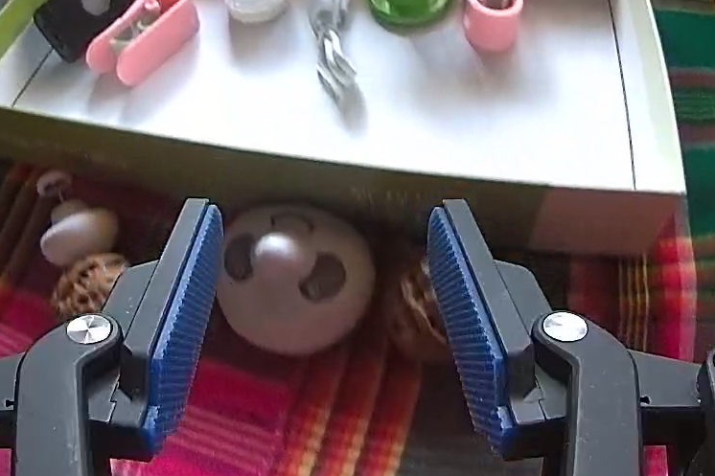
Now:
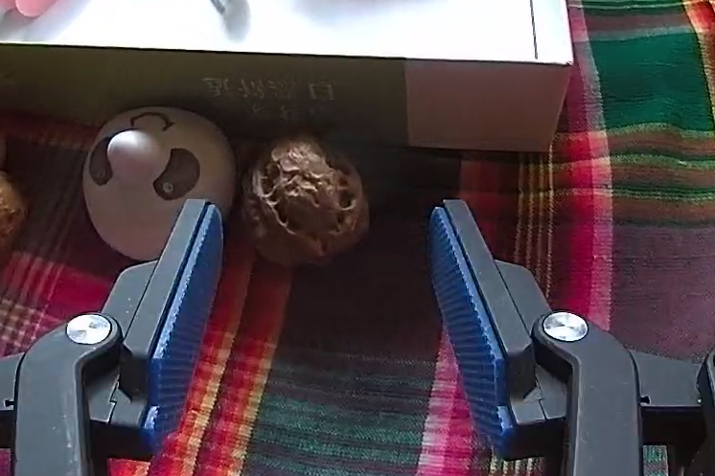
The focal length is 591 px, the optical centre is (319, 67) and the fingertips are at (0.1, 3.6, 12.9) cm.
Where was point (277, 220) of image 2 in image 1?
[427, 326]
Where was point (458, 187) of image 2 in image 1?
[568, 289]
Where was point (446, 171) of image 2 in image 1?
[559, 276]
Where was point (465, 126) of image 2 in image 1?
[580, 237]
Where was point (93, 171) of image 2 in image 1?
[229, 267]
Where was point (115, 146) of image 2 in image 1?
[262, 248]
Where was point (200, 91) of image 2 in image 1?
[324, 184]
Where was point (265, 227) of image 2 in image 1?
[412, 331]
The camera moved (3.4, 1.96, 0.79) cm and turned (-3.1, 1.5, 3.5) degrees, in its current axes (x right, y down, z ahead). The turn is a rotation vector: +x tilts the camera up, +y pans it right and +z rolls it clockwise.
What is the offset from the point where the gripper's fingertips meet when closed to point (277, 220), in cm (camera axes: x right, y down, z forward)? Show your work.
Same point in image 1: (427, 326)
Lens distortion: too large to triangulate
Depth by eye ≈ 12.1 cm
Right of the camera = (x - centre x) × depth / focal length = (277 - 319) × 12.1 / 591 = -0.9 cm
Down from the camera = (y - centre y) × depth / focal length = (220 - 67) × 12.1 / 591 = 3.1 cm
From the fingertips = (right, down, depth) - fingertips = (-0.9, 3.1, 12.1) - (0.1, 3.6, 12.9) = (-1.0, -0.5, -0.8) cm
Is that point where the fingertips would close? yes
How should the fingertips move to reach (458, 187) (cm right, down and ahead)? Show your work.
Same point in image 1: (568, 289)
Lens distortion: too large to triangulate
Depth by eye ≈ 14.3 cm
Right of the camera ≈ 3.5 cm
Down from the camera ≈ 3.0 cm
From the fingertips = (right, down, depth) - fingertips = (3.5, 3.0, 14.3) - (0.1, 3.6, 12.9) = (3.4, -0.6, 1.4) cm
Is that point where the fingertips would close? maybe
